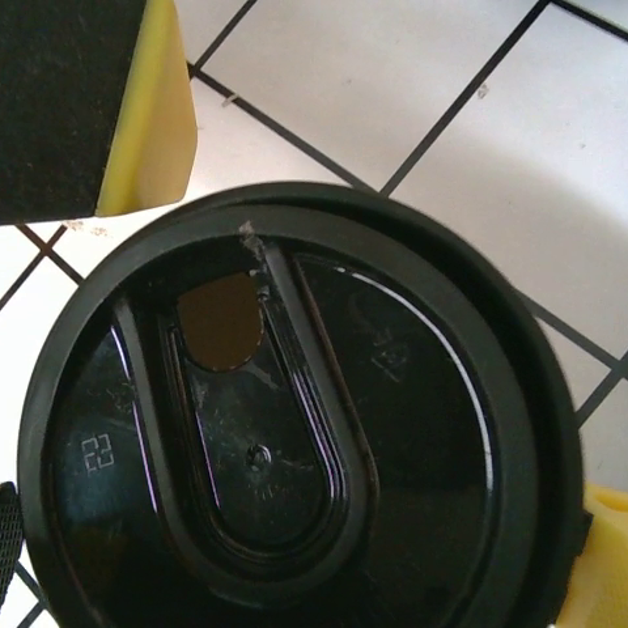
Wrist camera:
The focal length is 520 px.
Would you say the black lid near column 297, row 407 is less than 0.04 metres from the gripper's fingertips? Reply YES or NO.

YES

